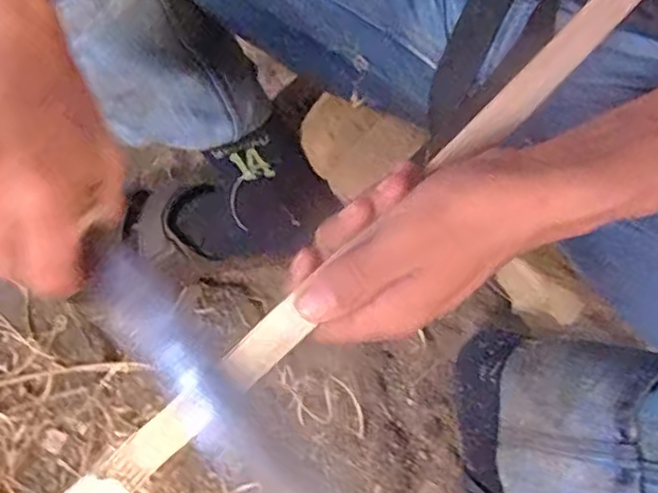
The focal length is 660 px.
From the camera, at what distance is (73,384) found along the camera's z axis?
59.5 centimetres

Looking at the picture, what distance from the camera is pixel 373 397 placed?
59.9 centimetres

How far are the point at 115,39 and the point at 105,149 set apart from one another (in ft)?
0.600

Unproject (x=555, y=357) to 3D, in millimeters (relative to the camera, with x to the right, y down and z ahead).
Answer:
(157, 78, 458)

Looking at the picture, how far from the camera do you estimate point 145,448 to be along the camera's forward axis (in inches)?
10.58

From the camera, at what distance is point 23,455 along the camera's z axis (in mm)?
569

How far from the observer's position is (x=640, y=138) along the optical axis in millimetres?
282

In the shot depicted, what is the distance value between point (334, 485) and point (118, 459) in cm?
33.1

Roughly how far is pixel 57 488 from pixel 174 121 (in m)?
0.335

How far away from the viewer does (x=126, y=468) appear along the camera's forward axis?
0.265 metres

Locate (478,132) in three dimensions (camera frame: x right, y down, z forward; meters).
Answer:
(0.067, -0.051, 0.305)

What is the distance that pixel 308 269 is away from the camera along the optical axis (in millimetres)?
286

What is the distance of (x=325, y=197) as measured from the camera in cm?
64.0

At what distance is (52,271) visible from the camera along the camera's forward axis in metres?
0.284

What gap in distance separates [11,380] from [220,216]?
0.247m

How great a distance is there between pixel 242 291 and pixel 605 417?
36.0cm

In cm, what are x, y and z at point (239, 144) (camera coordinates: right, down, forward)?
(-7.2, -8.1, 53.5)

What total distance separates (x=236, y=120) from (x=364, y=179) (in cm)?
12.9
